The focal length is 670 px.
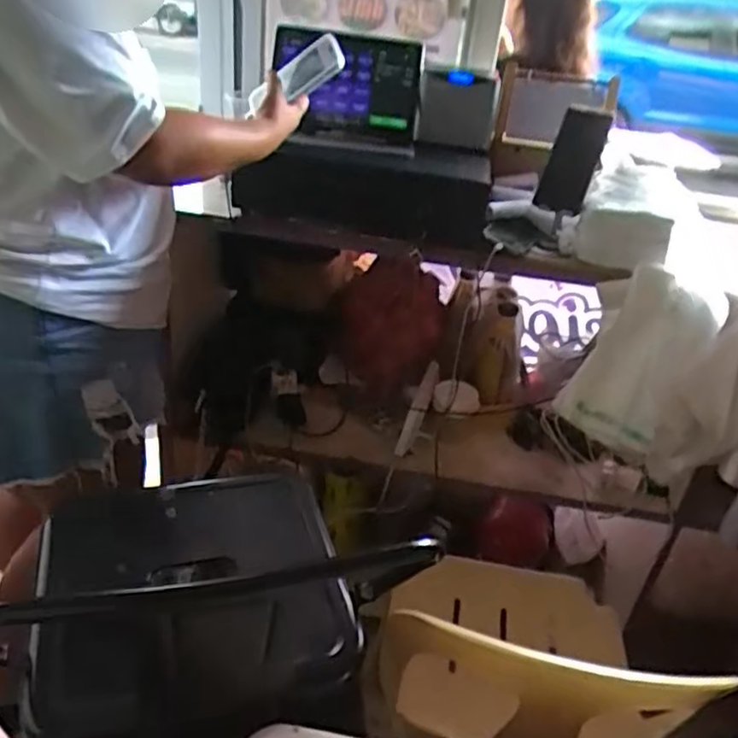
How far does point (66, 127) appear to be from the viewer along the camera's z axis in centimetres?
77.0

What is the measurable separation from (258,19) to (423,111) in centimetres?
81.8

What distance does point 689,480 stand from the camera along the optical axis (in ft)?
3.97

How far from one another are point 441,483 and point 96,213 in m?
0.80

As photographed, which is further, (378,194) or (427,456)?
(427,456)

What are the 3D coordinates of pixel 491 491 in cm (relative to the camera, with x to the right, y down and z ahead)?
(24.5, 24.5, 134.6)

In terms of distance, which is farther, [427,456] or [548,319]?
[548,319]

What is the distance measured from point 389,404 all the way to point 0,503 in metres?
0.77

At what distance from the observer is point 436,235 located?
42.35 inches

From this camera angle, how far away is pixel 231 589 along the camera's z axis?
447 millimetres

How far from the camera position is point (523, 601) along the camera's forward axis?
1141 mm

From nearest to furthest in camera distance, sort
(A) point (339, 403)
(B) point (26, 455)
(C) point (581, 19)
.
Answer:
(B) point (26, 455) → (A) point (339, 403) → (C) point (581, 19)

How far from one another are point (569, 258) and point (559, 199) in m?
0.11

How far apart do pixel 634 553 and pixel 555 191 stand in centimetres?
93.2

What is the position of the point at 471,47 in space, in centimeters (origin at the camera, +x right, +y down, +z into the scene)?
(20.9, -65.2, 136.3)

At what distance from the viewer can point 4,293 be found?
2.762 ft

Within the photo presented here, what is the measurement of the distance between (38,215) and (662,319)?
88.0cm

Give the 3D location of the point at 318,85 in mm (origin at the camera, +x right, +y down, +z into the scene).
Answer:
(-80, -448, 1065)

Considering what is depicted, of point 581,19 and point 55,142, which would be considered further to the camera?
point 581,19

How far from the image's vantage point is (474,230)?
104.2 centimetres

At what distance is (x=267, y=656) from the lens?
57.7cm

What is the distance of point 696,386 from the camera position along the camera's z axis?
1.01 metres

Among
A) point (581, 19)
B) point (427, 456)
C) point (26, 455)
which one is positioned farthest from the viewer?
point (581, 19)
